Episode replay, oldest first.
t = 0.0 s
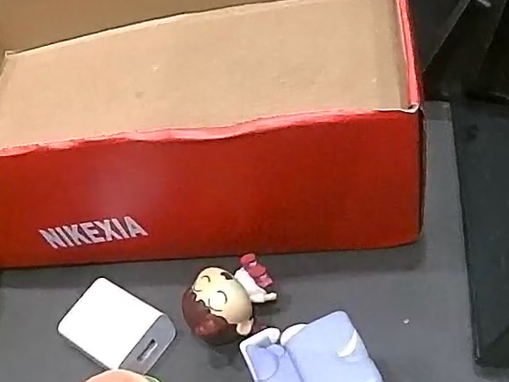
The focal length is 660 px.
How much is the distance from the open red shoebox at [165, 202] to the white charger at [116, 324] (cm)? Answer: 6.6
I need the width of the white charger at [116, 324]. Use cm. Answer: 3.8
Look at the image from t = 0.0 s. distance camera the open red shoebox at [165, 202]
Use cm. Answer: 30.0
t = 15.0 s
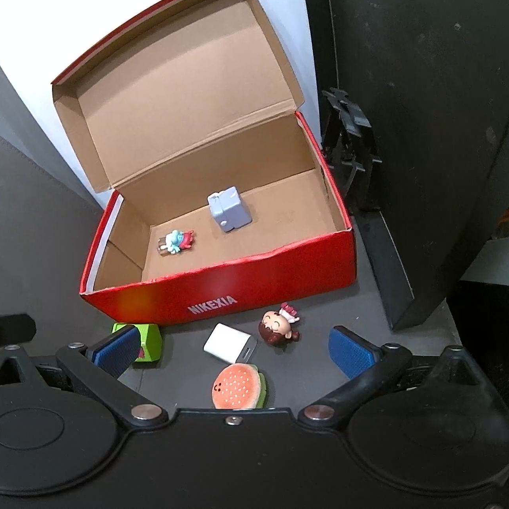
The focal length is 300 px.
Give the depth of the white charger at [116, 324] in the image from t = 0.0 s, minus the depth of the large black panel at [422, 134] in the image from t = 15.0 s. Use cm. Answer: 11.5
